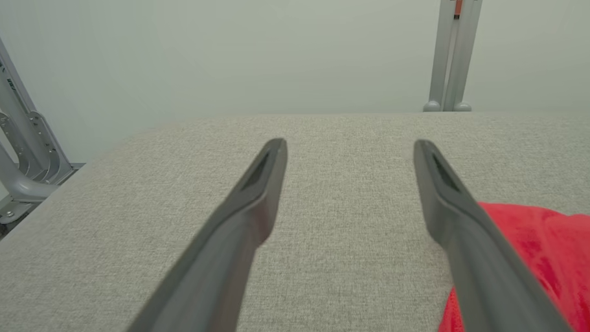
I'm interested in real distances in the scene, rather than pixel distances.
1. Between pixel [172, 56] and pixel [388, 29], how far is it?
Approx. 47.9 cm.
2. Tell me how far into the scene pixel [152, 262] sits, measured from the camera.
Approx. 26.3 cm.
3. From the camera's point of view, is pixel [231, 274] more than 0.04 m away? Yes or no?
Yes.
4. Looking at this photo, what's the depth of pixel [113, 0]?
Approx. 66.8 cm.
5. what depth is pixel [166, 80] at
Approx. 76.4 cm.
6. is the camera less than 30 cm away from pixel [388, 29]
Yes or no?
No.
